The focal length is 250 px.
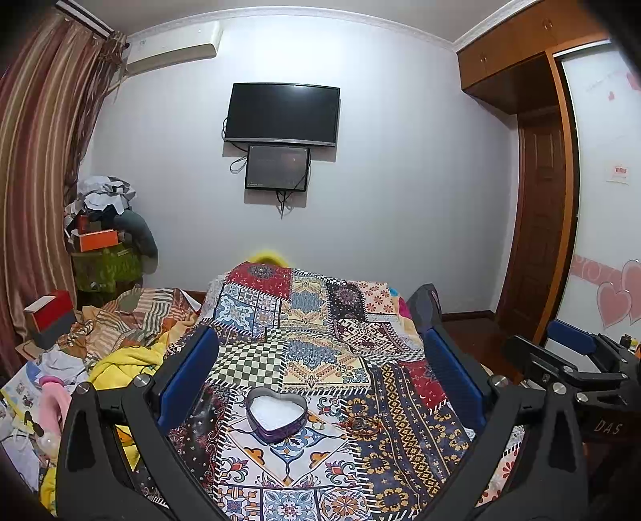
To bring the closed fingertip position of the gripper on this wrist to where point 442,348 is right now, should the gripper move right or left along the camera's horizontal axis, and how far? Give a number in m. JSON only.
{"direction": "right", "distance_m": 0.056}

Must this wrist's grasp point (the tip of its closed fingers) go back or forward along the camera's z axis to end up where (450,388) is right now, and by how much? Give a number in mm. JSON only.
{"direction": "back", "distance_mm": 43}

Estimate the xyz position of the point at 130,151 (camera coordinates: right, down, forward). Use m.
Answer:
(-1.467, -0.818, 1.321)

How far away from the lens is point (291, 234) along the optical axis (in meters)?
1.632

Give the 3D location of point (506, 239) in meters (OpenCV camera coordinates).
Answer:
(1.724, -0.175, 1.815)

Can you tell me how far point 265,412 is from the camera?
0.329 meters

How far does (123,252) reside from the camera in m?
1.258

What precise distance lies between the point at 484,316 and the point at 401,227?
4.303 feet

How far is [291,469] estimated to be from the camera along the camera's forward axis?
236 millimetres

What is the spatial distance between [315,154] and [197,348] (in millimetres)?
1594

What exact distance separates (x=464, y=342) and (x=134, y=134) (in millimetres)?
3060

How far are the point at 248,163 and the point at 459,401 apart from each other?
5.189 ft

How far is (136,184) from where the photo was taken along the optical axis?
4.574 ft

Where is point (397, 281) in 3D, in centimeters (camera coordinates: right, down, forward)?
(57.0, 17.3, 179.9)

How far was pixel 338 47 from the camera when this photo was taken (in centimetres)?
131.7

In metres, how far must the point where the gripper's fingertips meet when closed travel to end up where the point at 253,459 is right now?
0.287

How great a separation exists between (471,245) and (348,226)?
3.574ft

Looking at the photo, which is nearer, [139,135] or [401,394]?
[401,394]

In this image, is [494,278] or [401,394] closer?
[401,394]

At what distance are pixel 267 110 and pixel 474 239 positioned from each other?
73.21 inches

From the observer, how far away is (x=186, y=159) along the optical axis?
1.417m

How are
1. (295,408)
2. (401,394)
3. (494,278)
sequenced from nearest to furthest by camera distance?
(295,408), (401,394), (494,278)

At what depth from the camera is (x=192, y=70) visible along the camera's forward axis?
1.241m

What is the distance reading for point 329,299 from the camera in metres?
0.901

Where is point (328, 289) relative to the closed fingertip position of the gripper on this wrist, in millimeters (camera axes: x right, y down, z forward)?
(27, 88, 832)

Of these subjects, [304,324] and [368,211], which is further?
[368,211]

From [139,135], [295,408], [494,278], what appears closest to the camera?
[295,408]
